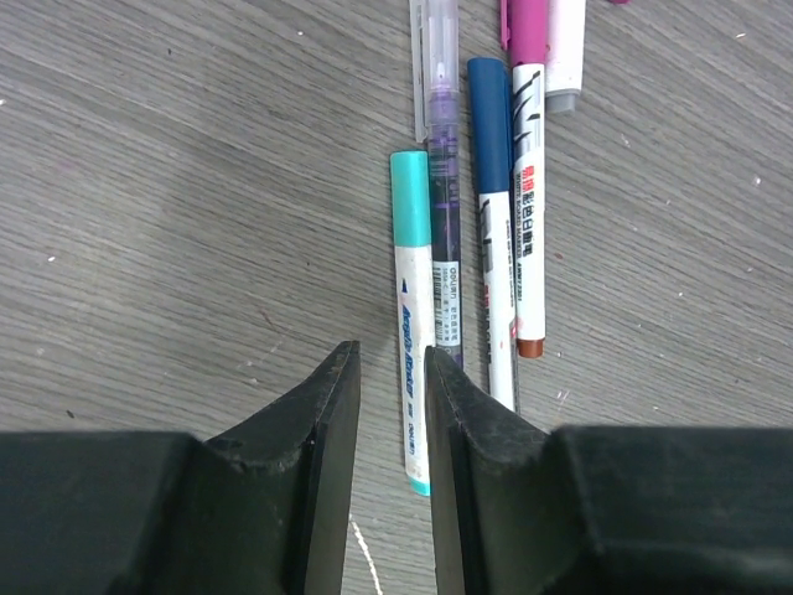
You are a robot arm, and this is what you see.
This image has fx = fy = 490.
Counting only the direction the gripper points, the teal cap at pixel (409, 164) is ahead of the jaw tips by 0.05 metres.
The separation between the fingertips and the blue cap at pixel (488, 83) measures 0.09 metres.
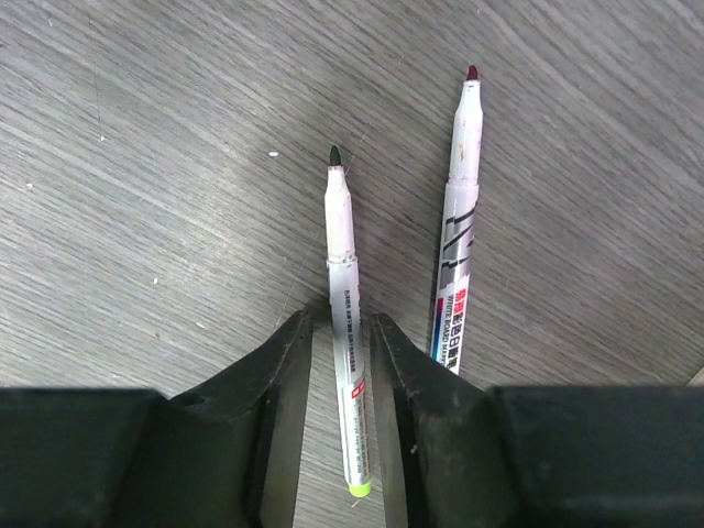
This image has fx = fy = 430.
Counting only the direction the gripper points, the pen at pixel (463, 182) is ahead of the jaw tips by 0.02 metres.
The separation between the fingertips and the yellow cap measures 0.07 metres.
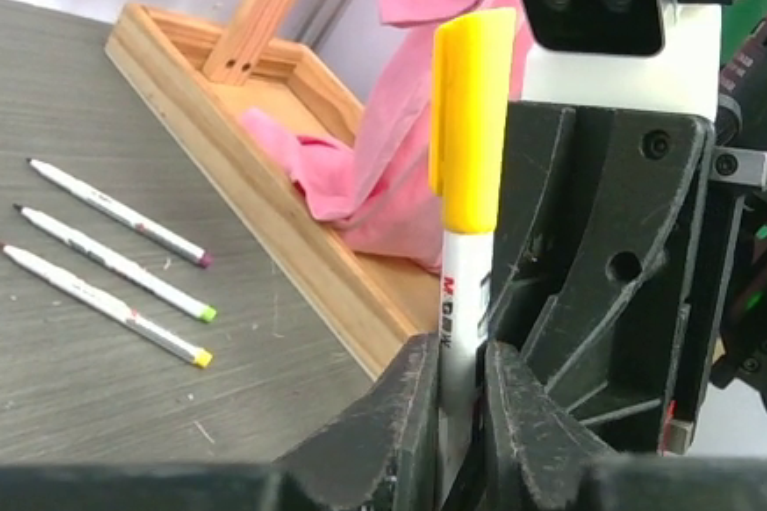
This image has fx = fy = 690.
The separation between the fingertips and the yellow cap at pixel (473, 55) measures 0.06 metres.
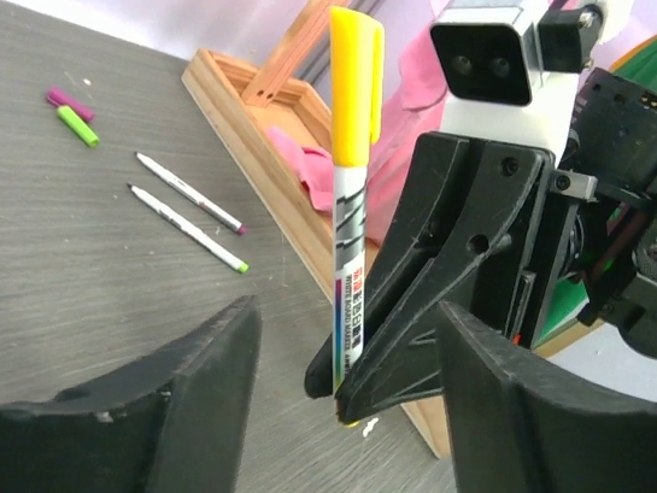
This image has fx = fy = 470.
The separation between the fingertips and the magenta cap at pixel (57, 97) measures 0.43 metres.
